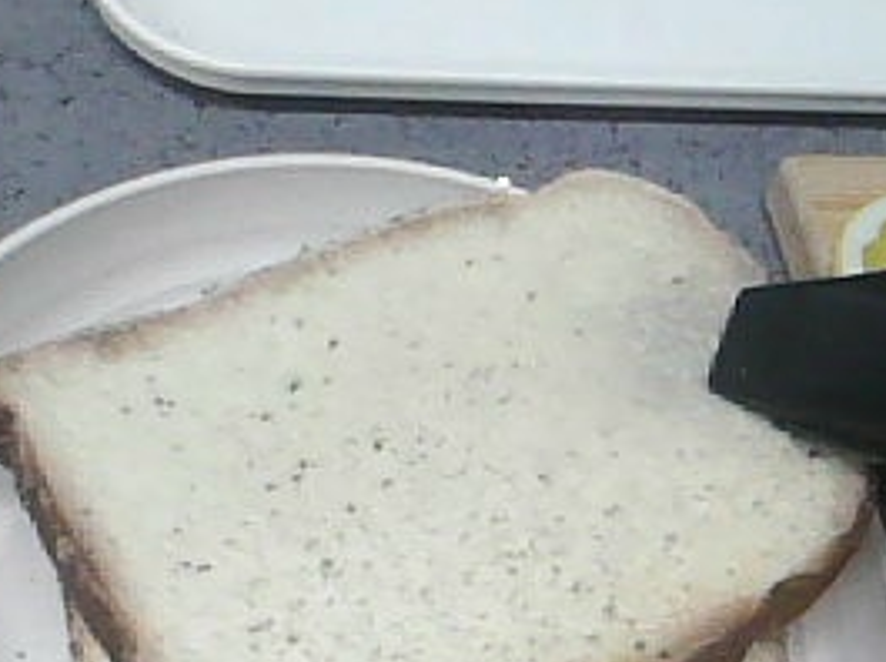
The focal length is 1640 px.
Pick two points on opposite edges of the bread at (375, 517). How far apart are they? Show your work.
Real size ≈ 12.5 cm
Edges: (115, 657), (716, 336)
Size in the image = sqrt((716 - 115)^2 + (657 - 336)^2) = 681 px
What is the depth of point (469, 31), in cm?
40.9
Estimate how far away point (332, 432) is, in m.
0.28
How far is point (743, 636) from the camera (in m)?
0.29
